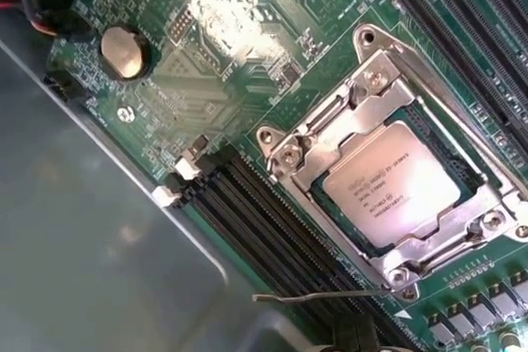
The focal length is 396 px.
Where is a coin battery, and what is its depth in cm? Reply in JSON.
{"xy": [122, 50], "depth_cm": 16.1}
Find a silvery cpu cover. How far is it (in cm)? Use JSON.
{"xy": [330, 128], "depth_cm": 15.0}
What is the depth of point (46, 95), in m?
0.178
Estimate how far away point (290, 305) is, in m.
0.201
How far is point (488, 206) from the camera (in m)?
0.146
